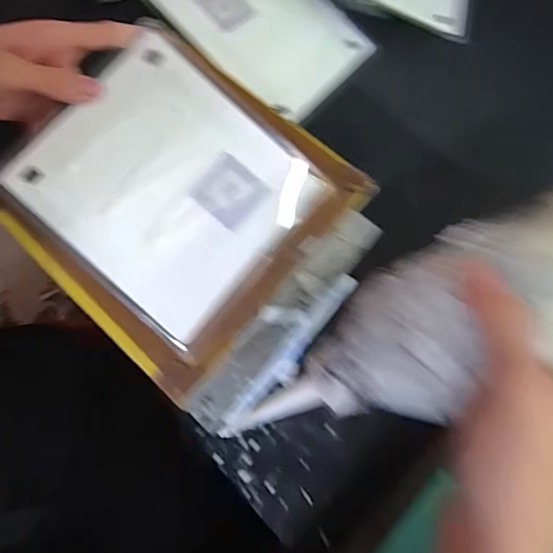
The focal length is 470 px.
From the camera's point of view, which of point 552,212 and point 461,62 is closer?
point 552,212

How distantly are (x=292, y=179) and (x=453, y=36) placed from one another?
21.9 centimetres

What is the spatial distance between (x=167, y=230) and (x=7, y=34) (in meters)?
0.16

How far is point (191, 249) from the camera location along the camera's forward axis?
1.000ft

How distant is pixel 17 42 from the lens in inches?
10.24

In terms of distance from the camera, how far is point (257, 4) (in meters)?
0.38

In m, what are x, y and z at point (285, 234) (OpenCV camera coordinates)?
(0.004, -0.032, 0.322)

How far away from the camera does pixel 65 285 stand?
0.31m

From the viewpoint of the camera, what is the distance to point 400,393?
0.25 meters

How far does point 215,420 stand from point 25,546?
221mm

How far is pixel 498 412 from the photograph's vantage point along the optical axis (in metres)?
0.22

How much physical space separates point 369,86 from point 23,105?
0.30 metres

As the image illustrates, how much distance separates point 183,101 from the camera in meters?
0.30

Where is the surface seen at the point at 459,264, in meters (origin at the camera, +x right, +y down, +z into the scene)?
(0.087, -0.009, 0.246)

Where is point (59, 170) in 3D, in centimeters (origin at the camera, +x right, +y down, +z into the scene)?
(-14.2, -6.9, 28.3)

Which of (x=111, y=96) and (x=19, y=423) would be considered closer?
(x=111, y=96)

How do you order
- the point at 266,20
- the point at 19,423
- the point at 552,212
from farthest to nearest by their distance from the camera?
the point at 19,423
the point at 266,20
the point at 552,212

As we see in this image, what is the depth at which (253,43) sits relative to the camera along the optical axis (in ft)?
1.24

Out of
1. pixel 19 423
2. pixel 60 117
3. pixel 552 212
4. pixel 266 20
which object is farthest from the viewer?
pixel 19 423

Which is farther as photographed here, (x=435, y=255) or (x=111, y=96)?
(x=111, y=96)

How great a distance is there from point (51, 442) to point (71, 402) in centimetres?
3.4

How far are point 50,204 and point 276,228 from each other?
149 mm

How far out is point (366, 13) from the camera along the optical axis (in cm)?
40.9
